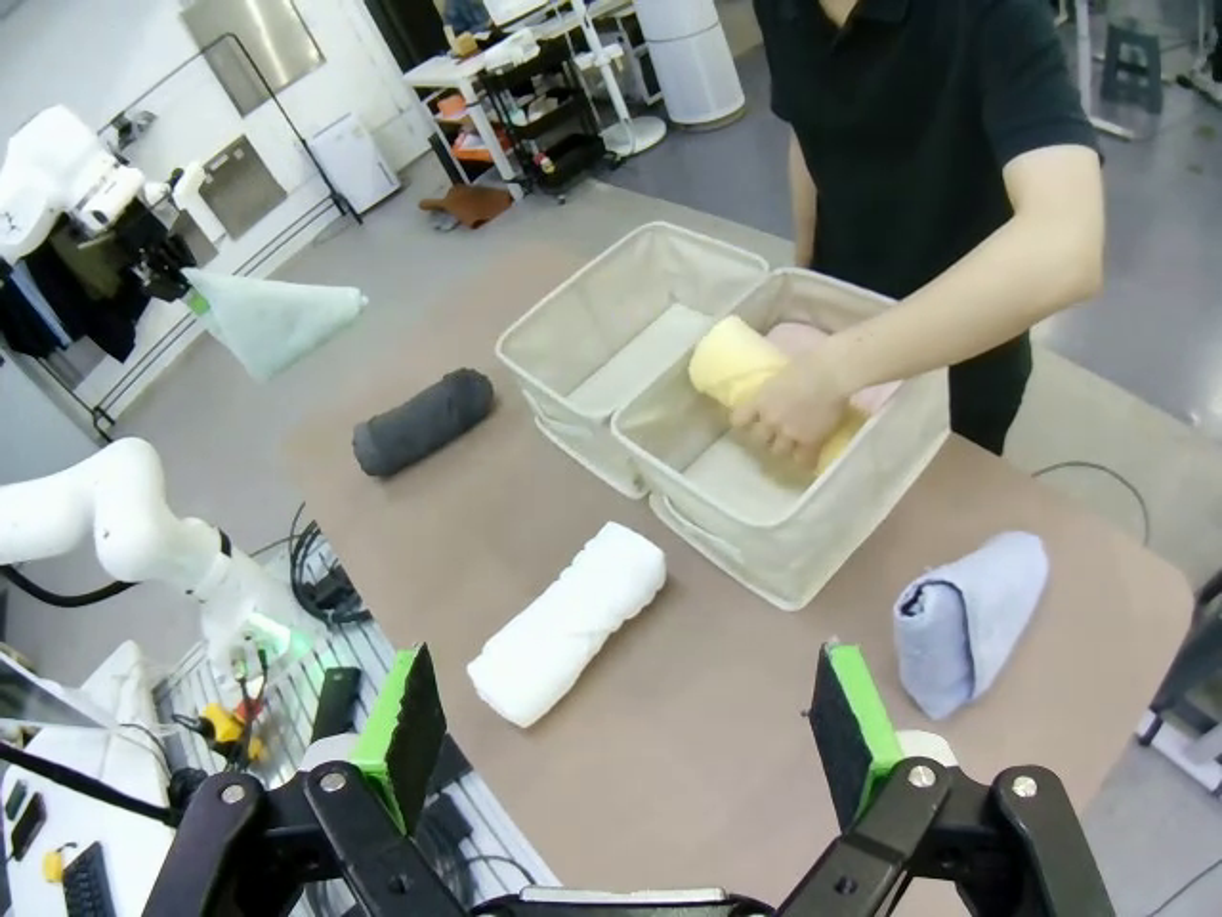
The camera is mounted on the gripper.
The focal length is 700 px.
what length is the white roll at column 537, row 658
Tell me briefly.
Around 215 millimetres, longest side.

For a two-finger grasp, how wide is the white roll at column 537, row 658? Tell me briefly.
Approximately 75 millimetres.

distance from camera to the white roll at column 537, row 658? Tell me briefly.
618 millimetres from the camera.

